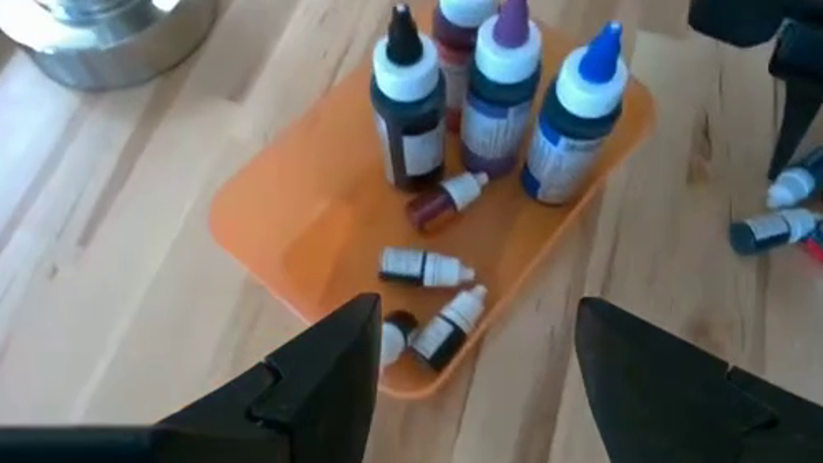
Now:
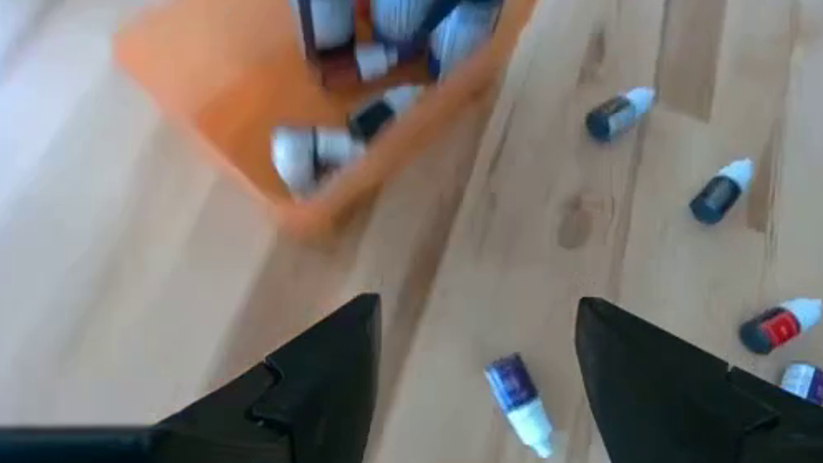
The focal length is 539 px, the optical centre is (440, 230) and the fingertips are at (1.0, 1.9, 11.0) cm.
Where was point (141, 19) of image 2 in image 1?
[236, 183]
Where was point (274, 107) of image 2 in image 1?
[365, 234]
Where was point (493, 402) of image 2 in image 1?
out of view
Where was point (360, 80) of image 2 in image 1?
[454, 204]
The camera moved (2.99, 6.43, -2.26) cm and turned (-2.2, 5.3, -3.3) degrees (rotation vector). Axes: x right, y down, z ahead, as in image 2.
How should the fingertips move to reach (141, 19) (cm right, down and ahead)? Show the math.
Same point in image 1: (236, 183)
Lens distortion: small
With the camera's turn undone = (236, 183) rotated by (2.2, -5.3, 3.3) degrees = (180, 146)
Disparity in y = 146 − 19 = 127 px
Pixels from centre = 146 − 230 = -84 px
Depth = (focal length × move down − pixels from centre × move ahead) / disparity = (539 × 6.43 − (-84) × (-2.26)) / 127 = (3465.77 − 189.84) / 127 = 3275.93 / 127 = 25.8 cm
Right of the camera ≈ -14.5 cm
Down from the camera ≈ -10.3 cm
Offset = (right, down, depth) − fingertips = (-14.5, -10.3, 25.8) − (1.0, 1.9, 11.0) = (-15.5, -12.2, 14.8) cm
Between the fingers? no
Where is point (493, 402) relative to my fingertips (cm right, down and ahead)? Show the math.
Same point in image 1: out of view, so can't triangulate
Depth ≈ 28.6 cm
Right of the camera = (x − centre x) × depth / focal length = (493 − 440) × 28.6 / 539 = 2.8 cm
Down from the camera = (y − centre y) × depth / focal length = (402 − 230) × 28.6 / 539 = 9.1 cm
Offset = (right, down, depth) − fingertips = (2.8, 9.1, 28.6) − (1.0, 1.9, 11.0) = (1.8, 7.2, 17.6) cm
Between the fingers? no
